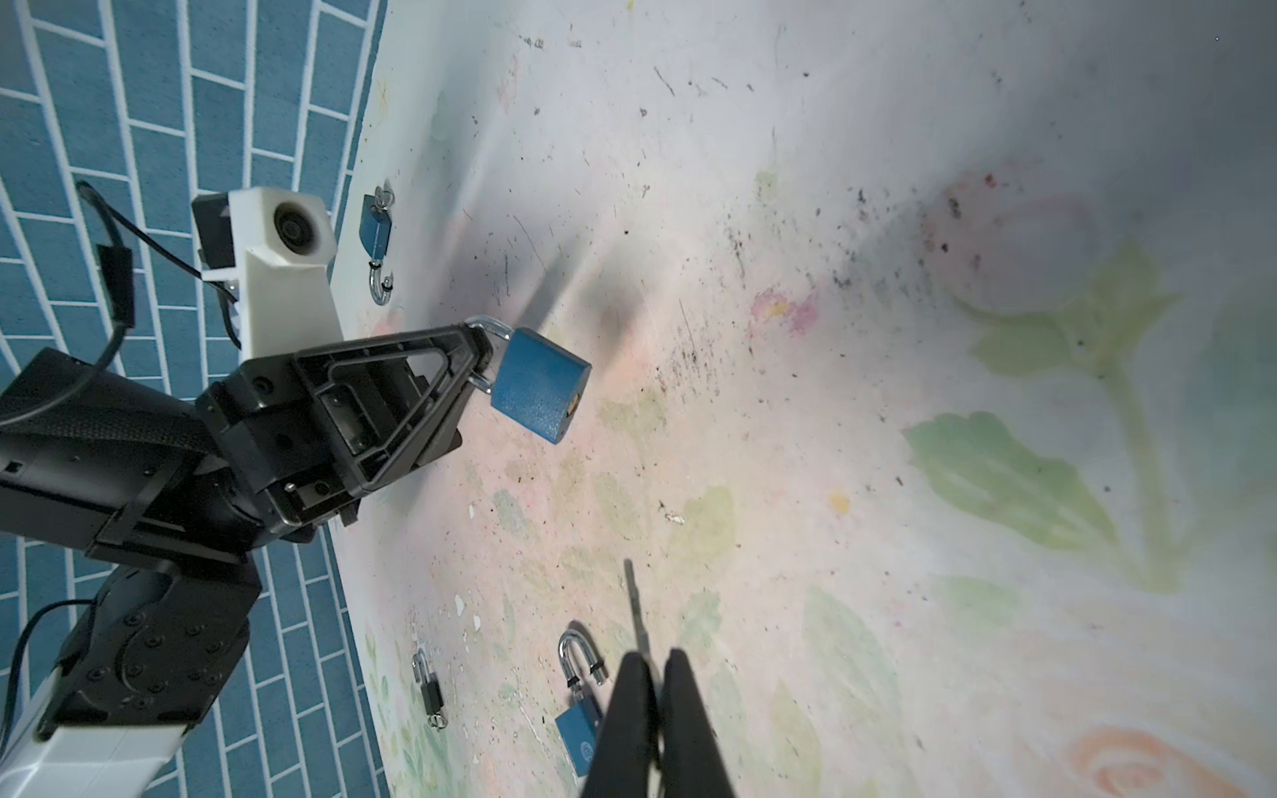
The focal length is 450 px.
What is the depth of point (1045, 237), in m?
0.120
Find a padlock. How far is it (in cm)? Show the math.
Position in the image: (543, 375)
Endpoints: (497, 409), (540, 335)
Span in pixels = sqrt((540 - 497)^2 + (409 - 335)^2) = 86 px
Physical span ≈ 3.6 cm
Distance from the camera = focal length * physical span / span in pixels = 450 * 3.6 / 86 = 18.8 cm
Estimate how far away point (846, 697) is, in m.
0.170
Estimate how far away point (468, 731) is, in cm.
43.3
